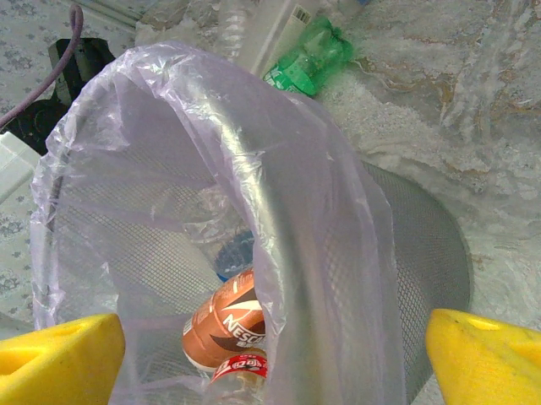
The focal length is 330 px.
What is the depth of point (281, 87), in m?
0.391
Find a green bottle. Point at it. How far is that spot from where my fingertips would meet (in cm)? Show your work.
Where the fingertips would meet: pixel (275, 327), depth ≈ 9.3 cm
Green bottle: pixel (319, 54), depth ≈ 36.9 cm
Ahead = object depth - fingertip depth = 36.9 - 9.3 = 27.6 cm
Right of the fingertips ≈ 5.3 cm
Down from the fingertips ≈ -20.2 cm
Straight-line distance = √(ahead² + right² + down²) = √(27.6² + 5.3² + (-20.2)²) = 34.6 cm
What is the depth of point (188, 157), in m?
0.254
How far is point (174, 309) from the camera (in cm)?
31.2
